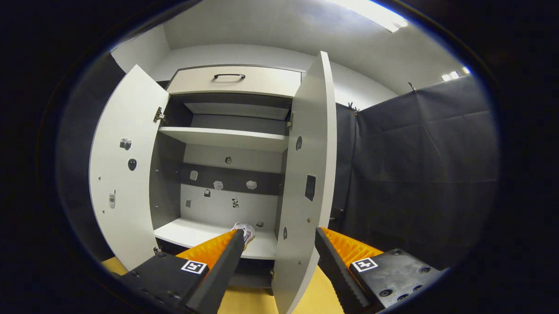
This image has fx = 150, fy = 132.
How far do you reckon the dark handle located at (230, 74) is from point (258, 130)? In centimetres, please. Leave out the unit.
35.1
How far do you reckon point (246, 59) is from point (255, 218)? In centimetres, please. Leave out the unit.
160.1
How far do you reckon point (208, 109) is from point (279, 267)? In centimetres, please. Leave out the unit.
75.1
How far do you reckon point (390, 245) is from point (266, 123)? In centimetres, please. Leave out the unit.
109.5
What's the camera's distance to the dark handle located at (230, 74)? In centimetres, please. Leave out the unit.
43.7
